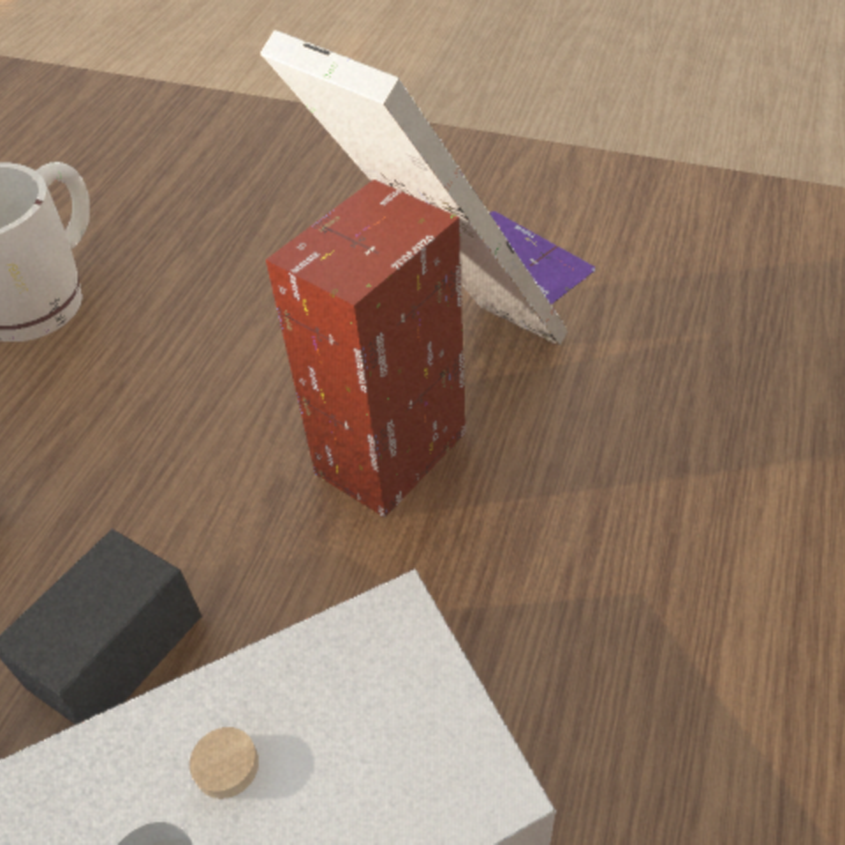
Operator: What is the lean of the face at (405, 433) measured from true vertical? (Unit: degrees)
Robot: Around 0 degrees.
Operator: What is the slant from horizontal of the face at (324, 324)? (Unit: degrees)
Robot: Around 90 degrees.
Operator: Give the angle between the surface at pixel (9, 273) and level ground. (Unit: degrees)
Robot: Around 88 degrees.
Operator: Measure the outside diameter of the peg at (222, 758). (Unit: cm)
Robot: Around 2 cm.
